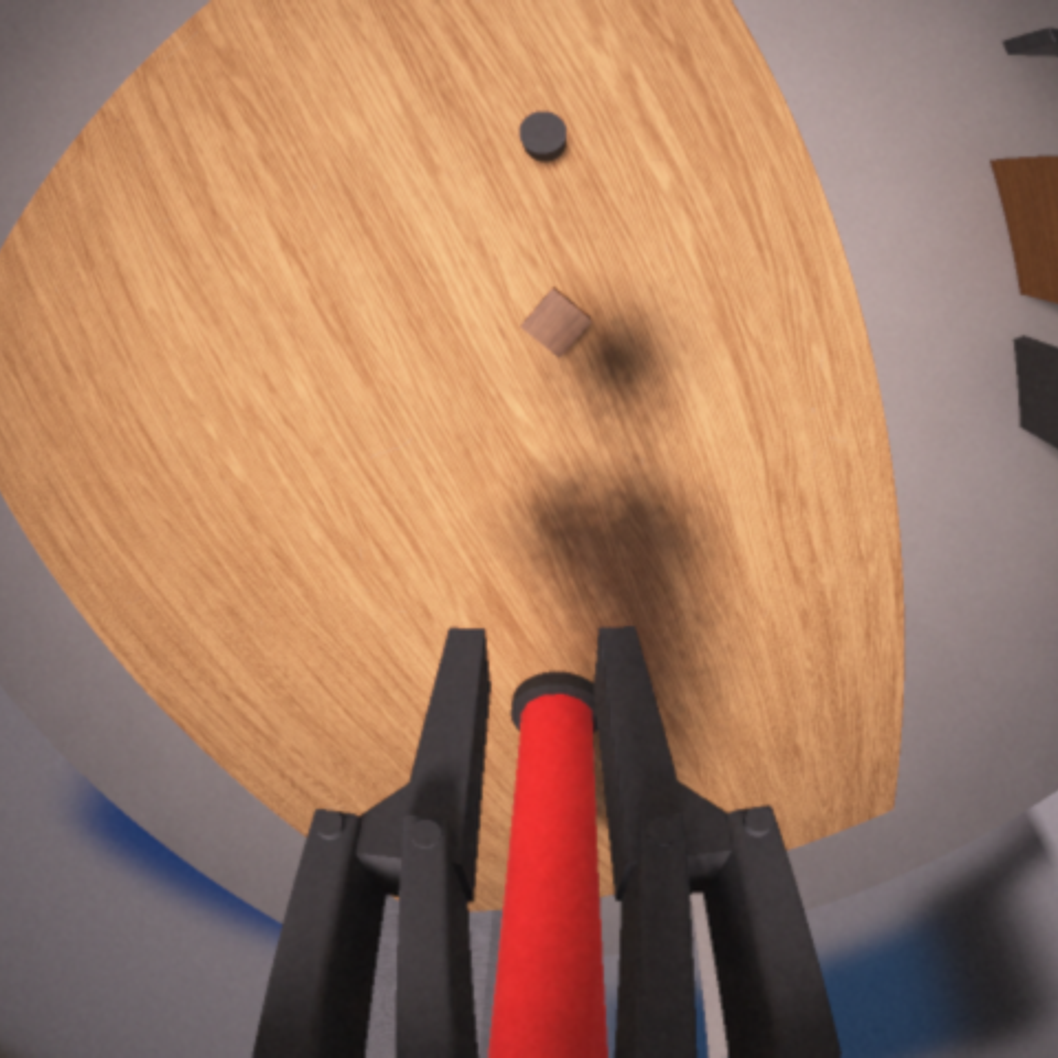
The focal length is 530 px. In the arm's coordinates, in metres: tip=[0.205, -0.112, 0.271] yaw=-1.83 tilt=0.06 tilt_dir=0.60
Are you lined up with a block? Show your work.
Block: pixel (556, 322)
Spot straight below the gripper: (558, 379)
Gap right in the picture ~ -0.002 m
Gap up in the picture ~ 0.042 m
Picture right, in the arm's axes = (cos(yaw), sin(yaw)) = (cos(-1.83), sin(-1.83)) = (-0.256, -0.967)
Picture up, in the arm's axes = (-sin(yaw), cos(yaw)) = (0.967, -0.256)
Move = gap right * picture right + gap up * picture up = -0.002 * (-0.256, -0.967) + 0.042 * (0.967, -0.256) = (0.041, -0.009) m
Goal = tip + move = (0.205, -0.112) + (0.041, -0.009) = (0.246, -0.121) m
Length of the move = sqrt(0.041**2 + (-0.009)**2) = 0.042 m
Lined up (within 0.02 m)? 0.042 >= 0.02, so no
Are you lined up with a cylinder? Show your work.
Cylinder: pixel (543, 135)
Spot straight below the gripper: (558, 379)
Gap right in the picture ~ -0.010 m
Gap up in the picture ~ 0.160 m
Picture right, in the arm's axes = (cos(yaw), sin(yaw)) = (cos(-1.83), sin(-1.83)) = (-0.256, -0.967)
Picture up, in the arm's axes = (-sin(yaw), cos(yaw)) = (0.967, -0.256)
Move = gap right * picture right + gap up * picture up = -0.010 * (-0.256, -0.967) + 0.160 * (0.967, -0.256) = (0.157, -0.031) m
Goal = tip + move = (0.205, -0.112) + (0.157, -0.031) = (0.362, -0.143) m
Length of the move = sqrt(0.157**2 + (-0.031)**2) = 0.160 m
Lined up (within 0.02 m)? 0.160 >= 0.02, so no
